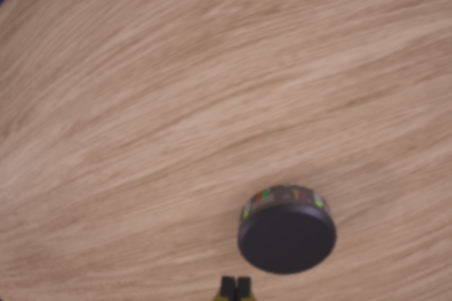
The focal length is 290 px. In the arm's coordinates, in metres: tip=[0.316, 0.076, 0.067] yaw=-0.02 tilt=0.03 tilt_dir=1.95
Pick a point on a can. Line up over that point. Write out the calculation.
Can: pixel (286, 229)
Where the gripper would land: (247, 164)
Offset right in the picture: about 0.032 m
Offset up in the picture: about -0.039 m
Picture right, in the arm's axes = (cos(yaw), sin(yaw)) = (cos(-0.02), sin(-0.02)) = (1.000, -0.020)
Picture up, in the arm's axes = (-sin(yaw), cos(yaw)) = (0.020, 1.000)
Move = offset right * picture right + offset up * picture up = 0.032 * (1.000, -0.020) + (-0.039) * (0.020, 1.000) = (0.031, -0.040) m
New position = tip + move = (0.316, 0.076) + (0.031, -0.040) = (0.347, 0.036) m
Distance to move = sqrt(0.031^2 + (-0.040)^2) = 0.051 m
Lined up before moving (within 0.02 m)? 0.051 >= 0.02, so no
